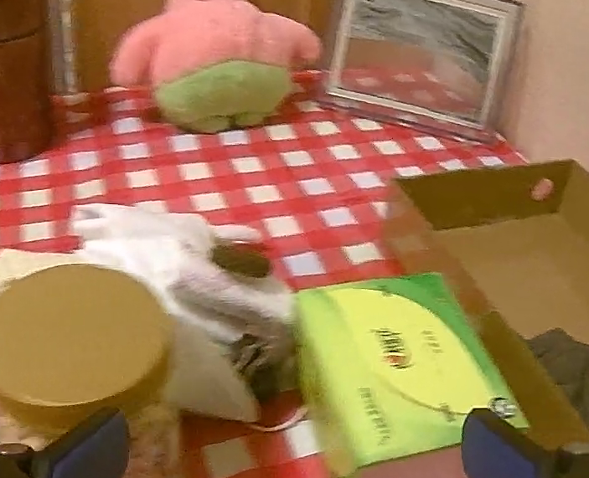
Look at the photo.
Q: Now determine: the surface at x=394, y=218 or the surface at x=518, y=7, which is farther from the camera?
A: The surface at x=518, y=7.
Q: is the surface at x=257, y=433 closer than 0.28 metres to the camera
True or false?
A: false
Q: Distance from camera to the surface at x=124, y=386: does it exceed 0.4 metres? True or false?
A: false
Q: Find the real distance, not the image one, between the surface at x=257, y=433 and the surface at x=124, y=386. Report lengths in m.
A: About 0.152 metres.
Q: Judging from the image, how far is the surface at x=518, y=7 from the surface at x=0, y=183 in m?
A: About 0.574 metres, straight-line.
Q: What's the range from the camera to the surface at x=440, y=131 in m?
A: Roughly 0.698 metres from the viewpoint.
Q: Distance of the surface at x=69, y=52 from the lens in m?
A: 0.708 metres, roughly.
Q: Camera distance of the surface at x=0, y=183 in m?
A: Estimated at 0.569 metres.
